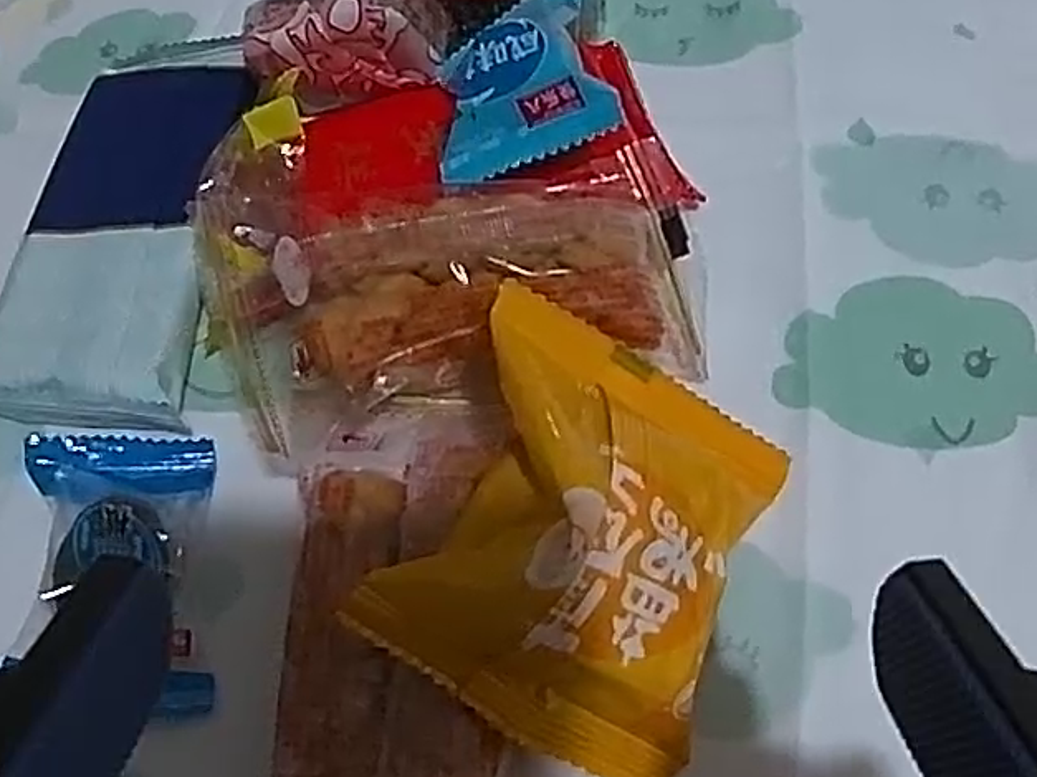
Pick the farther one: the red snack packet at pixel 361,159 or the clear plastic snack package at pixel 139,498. the red snack packet
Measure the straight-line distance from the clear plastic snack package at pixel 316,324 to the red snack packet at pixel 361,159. 6.1 cm
